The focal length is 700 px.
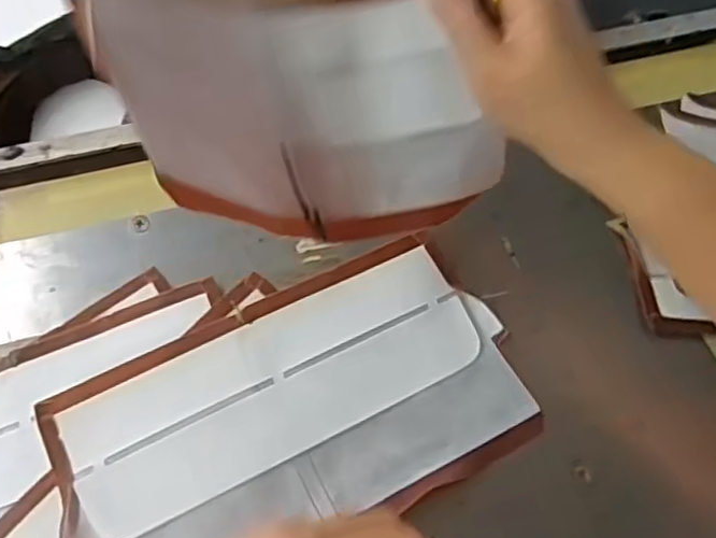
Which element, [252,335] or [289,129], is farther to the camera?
[252,335]

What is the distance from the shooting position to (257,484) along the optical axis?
0.344 meters

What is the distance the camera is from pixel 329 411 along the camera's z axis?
0.360m

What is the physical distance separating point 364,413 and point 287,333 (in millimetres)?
57

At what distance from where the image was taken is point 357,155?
333mm

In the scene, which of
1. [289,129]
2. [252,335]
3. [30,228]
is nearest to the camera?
[289,129]

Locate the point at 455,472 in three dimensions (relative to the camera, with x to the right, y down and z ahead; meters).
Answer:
(0.045, 0.096, 0.354)

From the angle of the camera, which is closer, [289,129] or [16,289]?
[289,129]

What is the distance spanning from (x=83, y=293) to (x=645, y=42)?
0.405 meters

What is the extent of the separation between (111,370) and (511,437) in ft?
0.680

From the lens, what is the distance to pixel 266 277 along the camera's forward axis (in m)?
0.400

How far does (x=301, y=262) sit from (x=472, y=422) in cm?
12.7

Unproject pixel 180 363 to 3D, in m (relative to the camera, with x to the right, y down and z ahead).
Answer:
(-0.094, 0.049, 0.361)

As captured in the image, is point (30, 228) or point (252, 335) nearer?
point (252, 335)

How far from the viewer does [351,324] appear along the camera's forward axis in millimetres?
383

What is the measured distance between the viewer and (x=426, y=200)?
34.3cm

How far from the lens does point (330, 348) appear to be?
1.230 ft

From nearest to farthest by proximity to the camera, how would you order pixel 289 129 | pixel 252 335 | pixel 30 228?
pixel 289 129 < pixel 252 335 < pixel 30 228

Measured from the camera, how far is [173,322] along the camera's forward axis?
37.8 cm

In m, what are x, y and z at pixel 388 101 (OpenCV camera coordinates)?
(0.014, -0.083, 0.341)

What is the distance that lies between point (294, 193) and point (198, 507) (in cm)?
15.8

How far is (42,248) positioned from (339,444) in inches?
8.32

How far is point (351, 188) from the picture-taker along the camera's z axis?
33.3 centimetres
